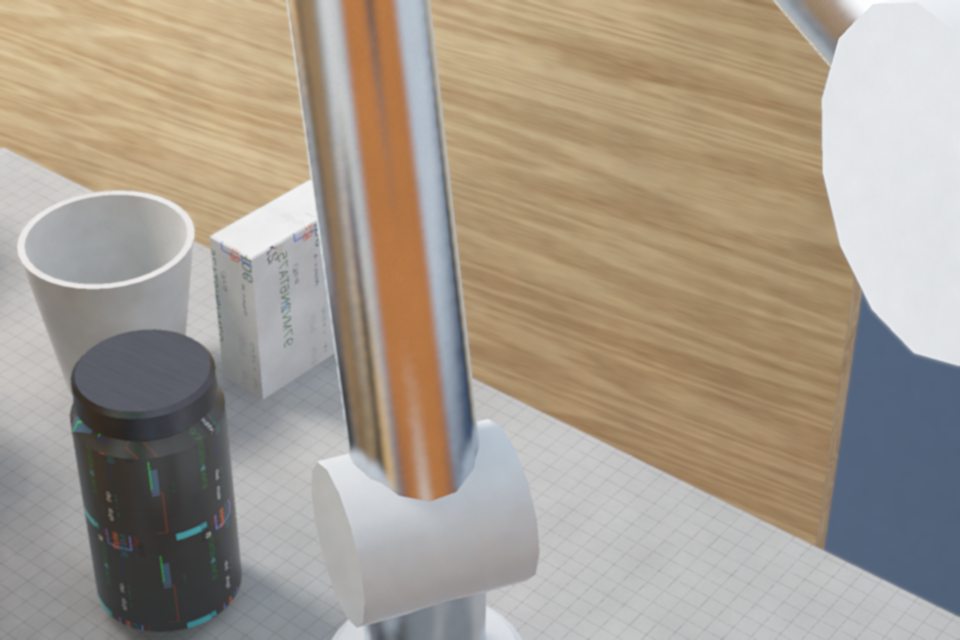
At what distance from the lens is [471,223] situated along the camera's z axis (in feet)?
4.153

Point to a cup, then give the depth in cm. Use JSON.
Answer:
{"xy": [107, 255], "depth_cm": 95.1}

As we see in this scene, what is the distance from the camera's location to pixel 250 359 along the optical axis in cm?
92.9

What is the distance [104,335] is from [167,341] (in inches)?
5.07

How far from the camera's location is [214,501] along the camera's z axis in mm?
780

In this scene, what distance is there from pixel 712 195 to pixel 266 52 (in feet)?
1.072

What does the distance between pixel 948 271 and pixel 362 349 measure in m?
0.367

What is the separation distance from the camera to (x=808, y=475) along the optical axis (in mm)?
1227

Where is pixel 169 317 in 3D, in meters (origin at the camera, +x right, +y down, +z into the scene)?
(-0.146, -0.001, 0.908)

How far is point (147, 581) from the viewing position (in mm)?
787

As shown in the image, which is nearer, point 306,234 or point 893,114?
point 893,114

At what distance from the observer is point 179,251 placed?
0.932m

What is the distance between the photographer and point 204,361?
0.765m

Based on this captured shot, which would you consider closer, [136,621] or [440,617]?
[440,617]

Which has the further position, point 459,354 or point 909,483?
point 909,483

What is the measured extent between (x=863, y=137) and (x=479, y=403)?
0.611 m

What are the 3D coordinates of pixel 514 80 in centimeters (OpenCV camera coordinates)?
(2.1, -14.7, 118.5)

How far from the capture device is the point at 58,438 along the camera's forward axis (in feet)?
3.001
